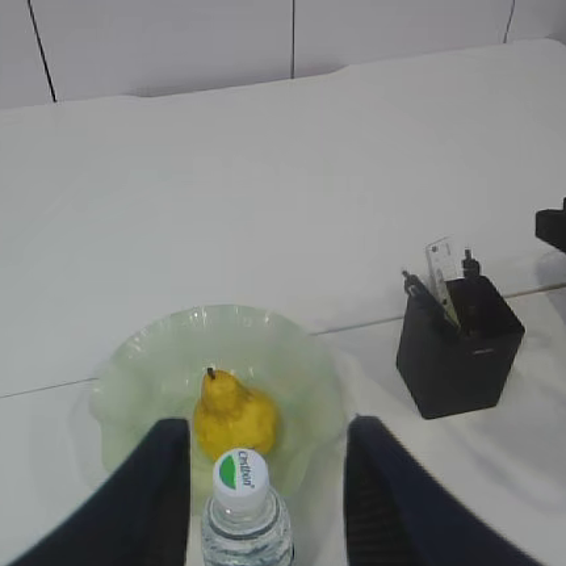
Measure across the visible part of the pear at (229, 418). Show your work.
Physical size ≈ 7.0 cm
Opposite edges: (195, 410), (276, 430)
Size in the image = √((276 − 195)² + (430 − 410)²) = 83 px
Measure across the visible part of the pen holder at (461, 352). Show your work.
Physical size ≈ 12.0 cm
Opposite edges: (401, 373), (520, 324)
Size in the image = √((520 − 401)² + (373 − 324)²) = 129 px
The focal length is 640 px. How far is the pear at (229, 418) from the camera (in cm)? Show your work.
Distance = focal length × physical size / size in the image = 640 × 7.0 / 83 = 54.0 cm
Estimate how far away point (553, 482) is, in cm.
54.5
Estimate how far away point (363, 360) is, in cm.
64.8
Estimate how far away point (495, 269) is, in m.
0.74
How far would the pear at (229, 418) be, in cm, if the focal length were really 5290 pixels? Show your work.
Distance = focal length × physical size / size in the image = 5290 × 7.0 / 83 = 446.1 cm
